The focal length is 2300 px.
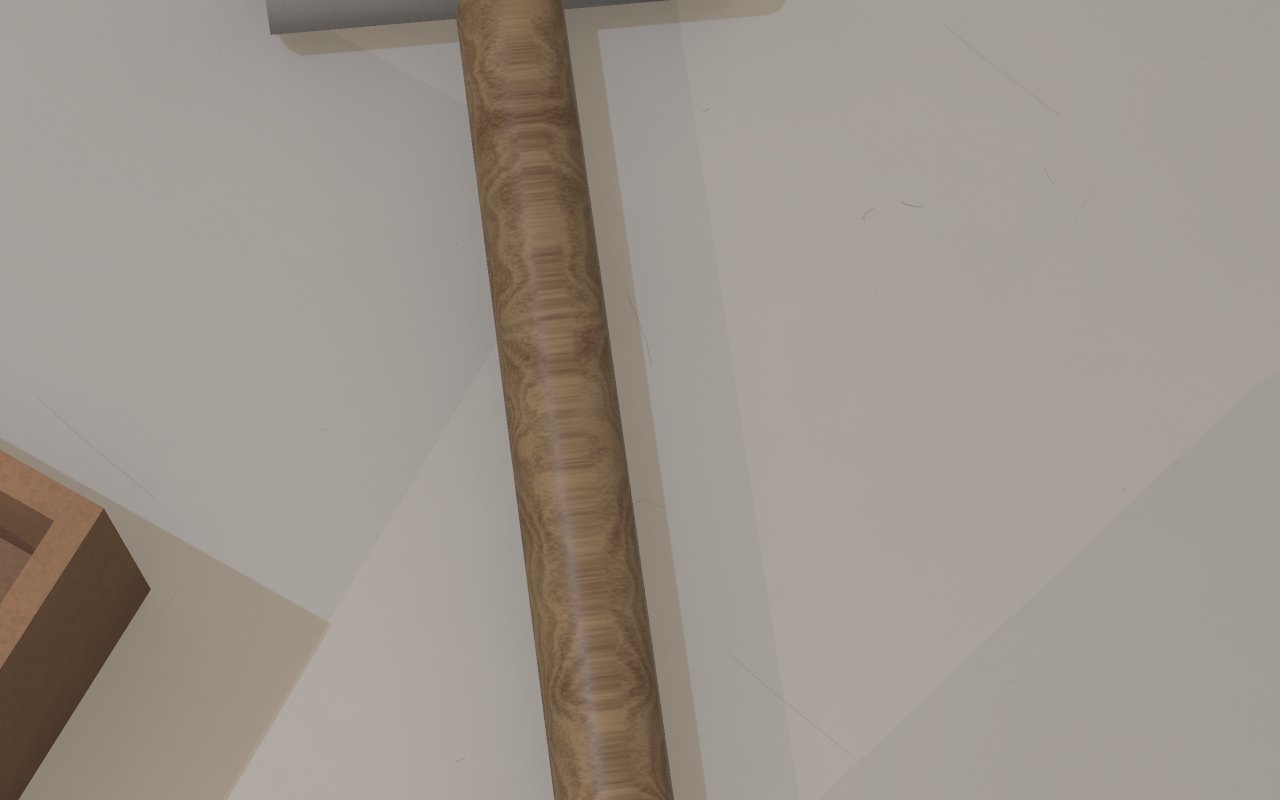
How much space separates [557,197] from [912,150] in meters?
0.092

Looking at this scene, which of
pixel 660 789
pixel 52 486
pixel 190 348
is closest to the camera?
pixel 52 486

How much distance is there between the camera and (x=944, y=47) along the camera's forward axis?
55.3 centimetres

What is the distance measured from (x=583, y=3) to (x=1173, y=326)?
6.17 inches

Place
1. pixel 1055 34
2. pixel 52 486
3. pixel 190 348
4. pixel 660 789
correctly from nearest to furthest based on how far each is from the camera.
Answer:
pixel 52 486 < pixel 660 789 < pixel 190 348 < pixel 1055 34

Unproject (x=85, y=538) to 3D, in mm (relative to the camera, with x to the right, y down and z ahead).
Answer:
(-102, 26, 426)

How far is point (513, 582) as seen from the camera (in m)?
0.507

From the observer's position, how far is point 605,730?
0.474m

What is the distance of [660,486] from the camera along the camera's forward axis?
516 millimetres

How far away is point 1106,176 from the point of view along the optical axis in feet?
1.795

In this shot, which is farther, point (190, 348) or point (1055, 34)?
point (1055, 34)

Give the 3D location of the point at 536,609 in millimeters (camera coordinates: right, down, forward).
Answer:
(-22, 44, 488)

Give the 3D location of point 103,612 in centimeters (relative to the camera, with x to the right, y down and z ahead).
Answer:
(-10.9, 4.3, 46.9)

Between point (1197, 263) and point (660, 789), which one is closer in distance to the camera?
point (660, 789)

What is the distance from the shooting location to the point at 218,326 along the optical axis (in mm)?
518

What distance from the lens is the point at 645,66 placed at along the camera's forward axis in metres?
0.545

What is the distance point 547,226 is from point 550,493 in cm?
6.0

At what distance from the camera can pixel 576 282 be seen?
1.649ft

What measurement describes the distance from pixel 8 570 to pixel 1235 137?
30.1 cm

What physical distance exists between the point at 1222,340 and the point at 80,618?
0.266m

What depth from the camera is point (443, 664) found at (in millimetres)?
501

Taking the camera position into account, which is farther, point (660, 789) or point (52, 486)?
point (660, 789)

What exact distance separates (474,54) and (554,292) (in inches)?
2.40
